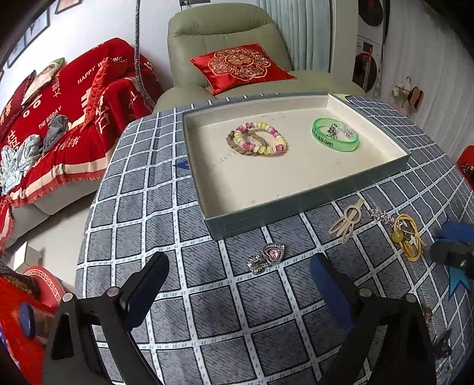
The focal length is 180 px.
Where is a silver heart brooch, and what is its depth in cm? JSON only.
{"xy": [266, 256], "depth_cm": 14.4}
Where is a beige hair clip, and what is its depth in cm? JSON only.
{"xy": [346, 220], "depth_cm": 15.3}
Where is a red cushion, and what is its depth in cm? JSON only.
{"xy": [240, 66], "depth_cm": 69.5}
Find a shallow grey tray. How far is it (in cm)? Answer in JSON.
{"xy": [313, 204], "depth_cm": 16.2}
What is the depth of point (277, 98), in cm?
28.1
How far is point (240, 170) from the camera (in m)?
0.205
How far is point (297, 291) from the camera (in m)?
0.124
